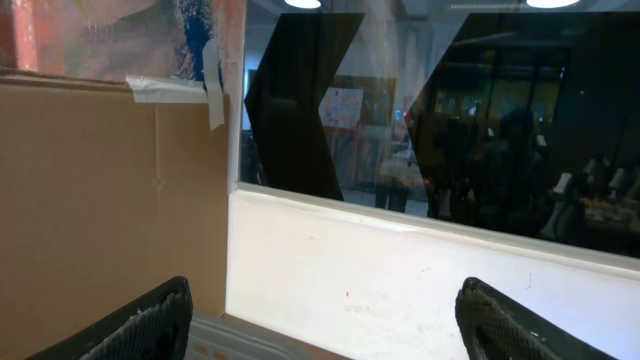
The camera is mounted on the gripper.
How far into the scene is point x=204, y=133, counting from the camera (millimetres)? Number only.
705

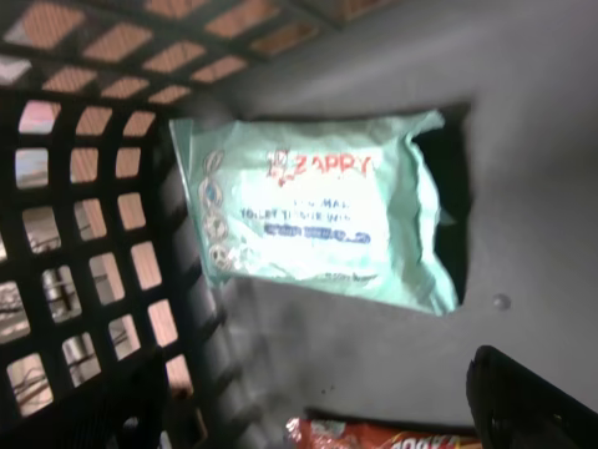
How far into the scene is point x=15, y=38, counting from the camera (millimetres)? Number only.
126

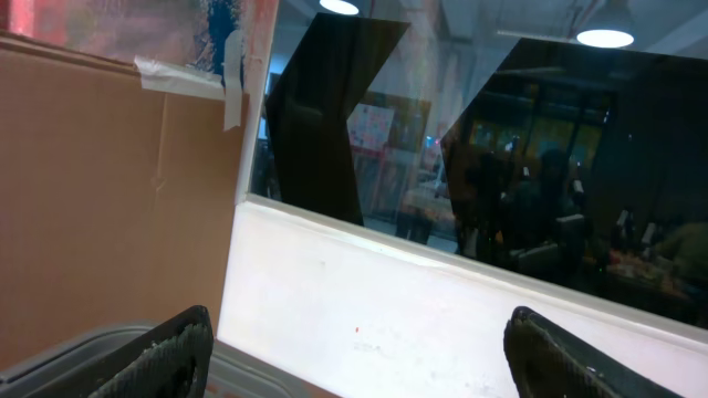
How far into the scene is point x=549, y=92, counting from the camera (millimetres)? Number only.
651

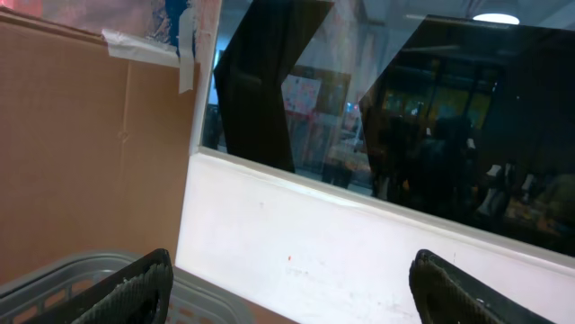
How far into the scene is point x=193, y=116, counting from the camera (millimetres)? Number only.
799

